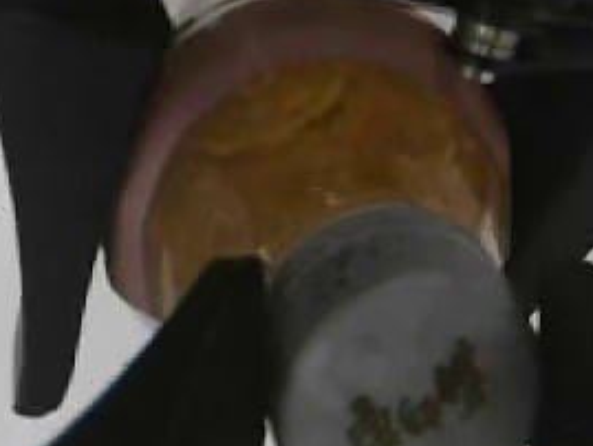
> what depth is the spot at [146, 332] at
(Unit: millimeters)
It's 338mm away.
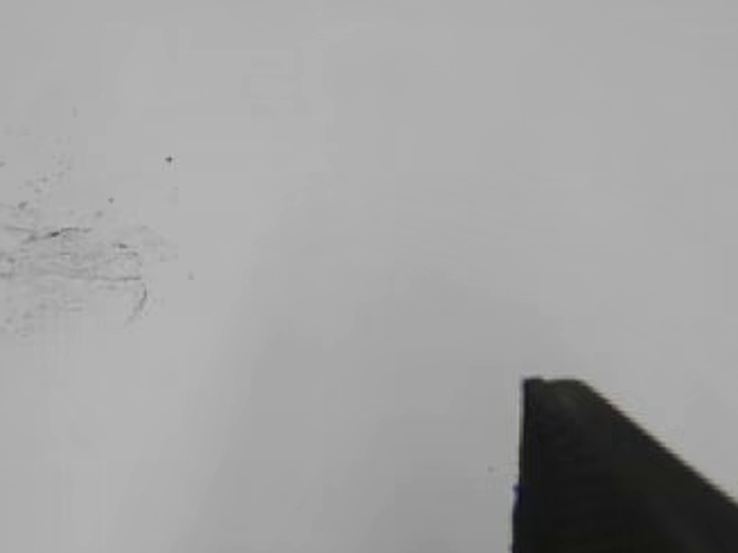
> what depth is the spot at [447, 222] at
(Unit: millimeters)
It's 443mm away.
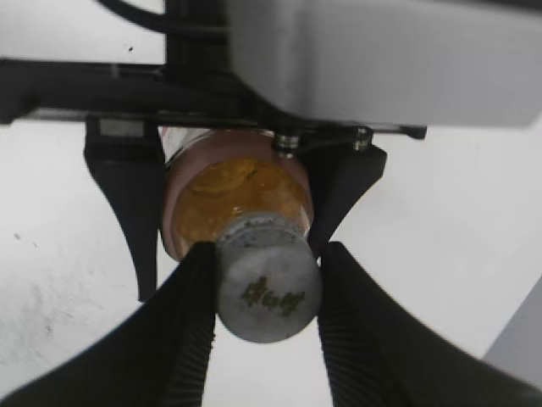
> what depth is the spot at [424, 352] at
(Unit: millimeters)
It's 69mm away.
